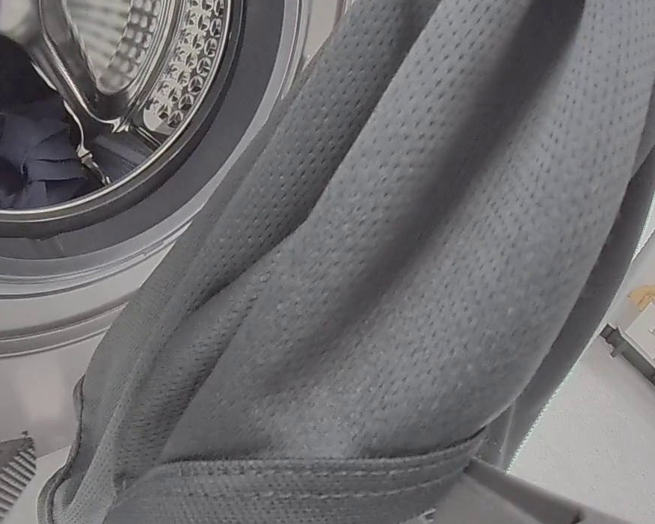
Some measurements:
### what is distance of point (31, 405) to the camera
Point (31, 405) is at a depth of 28.0 cm.

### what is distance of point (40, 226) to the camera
Point (40, 226) is at a depth of 25.0 cm.

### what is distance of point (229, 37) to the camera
Point (229, 37) is at a depth of 29.5 cm.

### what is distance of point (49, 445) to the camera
Point (49, 445) is at a depth of 32.8 cm.

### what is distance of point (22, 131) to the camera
Point (22, 131) is at a depth of 28.4 cm.

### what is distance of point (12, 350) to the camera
Point (12, 350) is at a depth of 22.8 cm.

